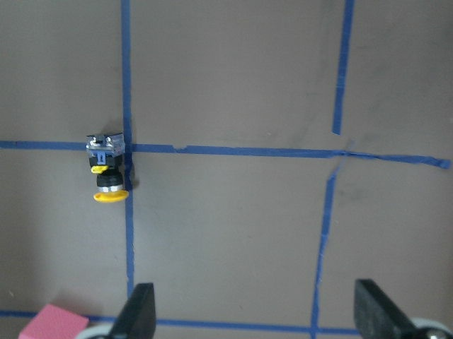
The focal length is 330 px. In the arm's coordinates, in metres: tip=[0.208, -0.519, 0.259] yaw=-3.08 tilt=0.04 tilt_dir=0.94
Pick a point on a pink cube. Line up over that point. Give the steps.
Pink cube: at (54, 323)
Where the gripper would land: (244, 191)
Gap right in the picture ≈ -0.245 m
Gap up in the picture ≈ -0.163 m
Picture right, in the arm's axes = (cos(yaw), sin(yaw)) = (cos(-3.08), sin(-3.08)) = (-0.998, -0.062)
Picture up, in the arm's axes = (-sin(yaw), cos(yaw)) = (0.062, -0.998)
Move = gap right · picture right + gap up · picture up = -0.245 · (-0.998, -0.062) + (-0.163) · (0.062, -0.998) = (0.234, 0.178) m
New position = tip + move = (0.208, -0.519) + (0.234, 0.178) = (0.442, -0.341) m
Distance to move = √(0.234² + 0.178²) = 0.294 m
Lined up before moving (within 0.02 m)? 0.294 ≥ 0.02, so no
